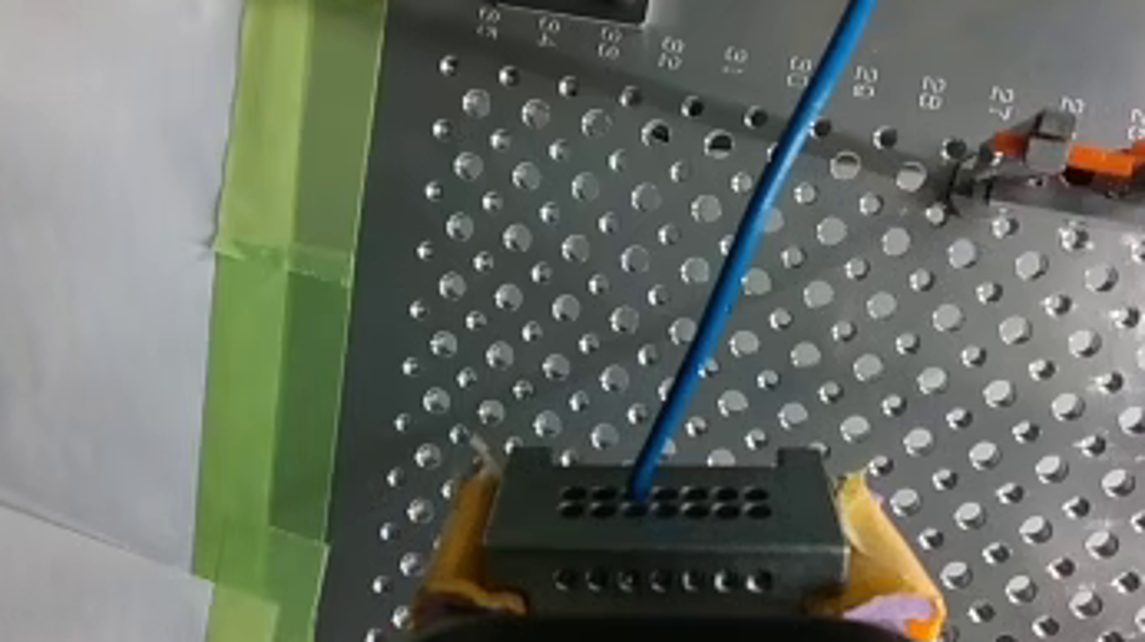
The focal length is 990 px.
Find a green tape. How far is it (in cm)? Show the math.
Location: (282, 276)
Edges: (210, 346), (342, 357)
Span in pixels = √((342 - 210)² + (357 - 346)²) = 132 px
Physical span ≈ 4.9 cm
Depth = focal length × physical span / span in pixels = 990 × 4.9 / 132 = 36.8 cm
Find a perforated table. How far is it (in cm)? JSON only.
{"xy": [1103, 441], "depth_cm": 30.7}
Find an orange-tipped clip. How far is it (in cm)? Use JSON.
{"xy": [1130, 163], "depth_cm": 14.6}
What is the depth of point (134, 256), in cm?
35.3
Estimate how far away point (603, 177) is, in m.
0.320
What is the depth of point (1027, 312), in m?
0.304
